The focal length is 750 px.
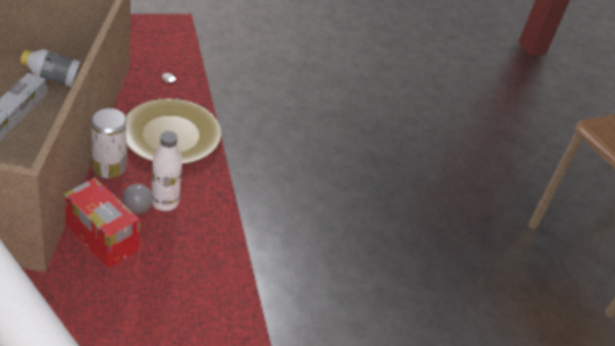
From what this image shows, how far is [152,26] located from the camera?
1.778 metres

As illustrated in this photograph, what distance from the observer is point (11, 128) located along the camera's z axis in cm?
142.6

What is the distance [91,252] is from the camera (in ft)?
4.089

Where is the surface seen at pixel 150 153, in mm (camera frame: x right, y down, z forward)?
(-307, -36, 1431)

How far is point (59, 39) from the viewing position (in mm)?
1582

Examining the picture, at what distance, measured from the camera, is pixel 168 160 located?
1.270 m

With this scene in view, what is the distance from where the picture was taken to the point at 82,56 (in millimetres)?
1612

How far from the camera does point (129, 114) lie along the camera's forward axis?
4.928 ft

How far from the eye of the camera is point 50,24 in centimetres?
155.7

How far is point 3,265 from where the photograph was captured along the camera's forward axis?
0.639 metres
